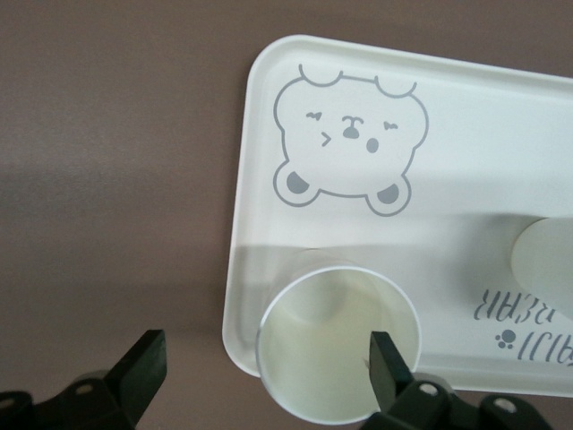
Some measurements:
Q1. point (337, 401) further from lens than point (188, 97)
(yes/no)
A1. no

Q2. point (261, 376) further from lens than point (212, 332)
(yes/no)
A2. no

Q3. What's the z-distance of point (139, 212) from the camera? Answer in a sentence.
A3. Relative to the camera, point (139, 212) sits at a depth of 22.6cm.

Q4. What's the depth to point (161, 399)? Answer in a sentence.
A4. In camera coordinates, point (161, 399) has a depth of 24.3cm.

Q5. Straight-line distance, point (212, 332) to point (261, 376)? Answer in a sentence.
A5. The real-world distance between point (212, 332) and point (261, 376) is approximately 9.6cm.

Q6. is the camera less than 40cm away from point (508, 146)
(yes/no)
A6. yes

